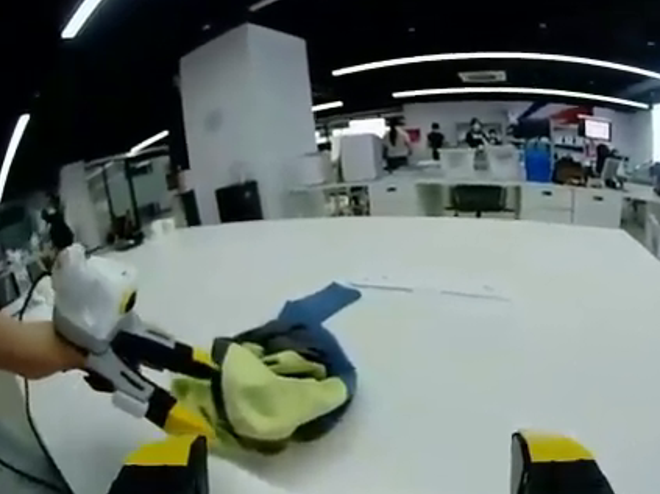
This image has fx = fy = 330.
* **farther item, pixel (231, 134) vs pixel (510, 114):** pixel (510, 114)
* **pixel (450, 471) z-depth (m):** 0.21
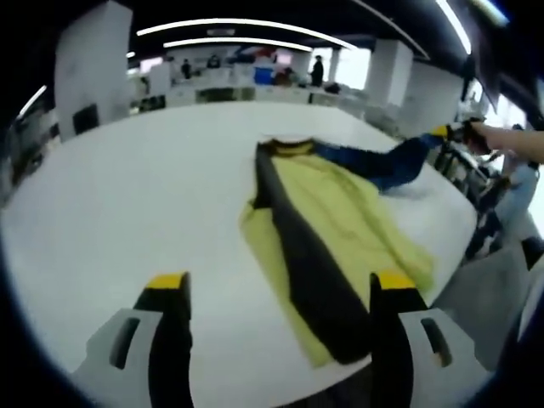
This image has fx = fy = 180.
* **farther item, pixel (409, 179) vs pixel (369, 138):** pixel (369, 138)
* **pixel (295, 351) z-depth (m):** 0.13
